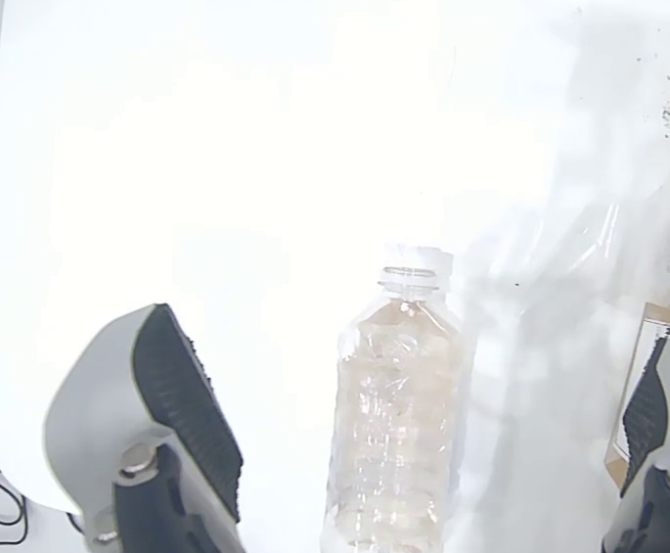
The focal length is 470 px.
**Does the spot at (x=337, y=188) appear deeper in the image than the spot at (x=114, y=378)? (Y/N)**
Y

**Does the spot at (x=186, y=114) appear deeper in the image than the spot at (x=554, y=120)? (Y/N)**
Y

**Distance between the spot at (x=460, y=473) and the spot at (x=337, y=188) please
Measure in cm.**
18.7 cm

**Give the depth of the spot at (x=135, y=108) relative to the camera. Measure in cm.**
30.4 cm

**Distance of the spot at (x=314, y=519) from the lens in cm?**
29.7 cm

